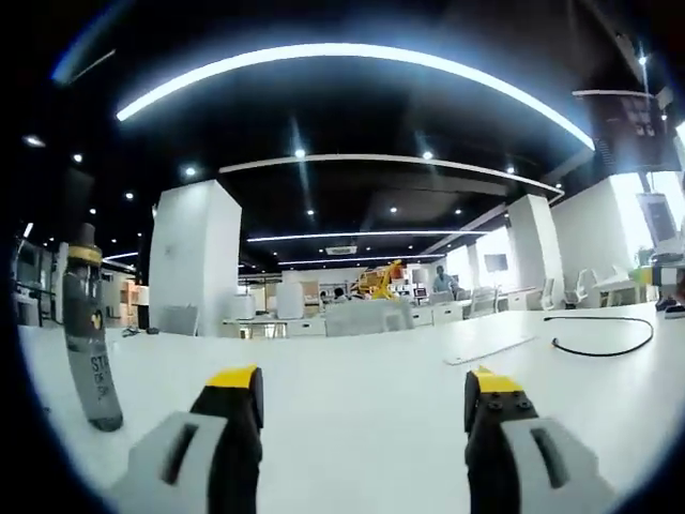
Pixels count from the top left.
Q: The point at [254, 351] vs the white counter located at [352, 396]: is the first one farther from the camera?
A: yes
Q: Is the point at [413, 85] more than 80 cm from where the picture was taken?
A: yes
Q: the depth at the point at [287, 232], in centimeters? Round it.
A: The depth is 540 cm.
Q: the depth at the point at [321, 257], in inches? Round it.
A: Depth: 227 in.
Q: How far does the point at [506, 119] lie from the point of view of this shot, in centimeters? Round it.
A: 203 cm or so.
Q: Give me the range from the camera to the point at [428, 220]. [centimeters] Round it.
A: Close to 546 cm.
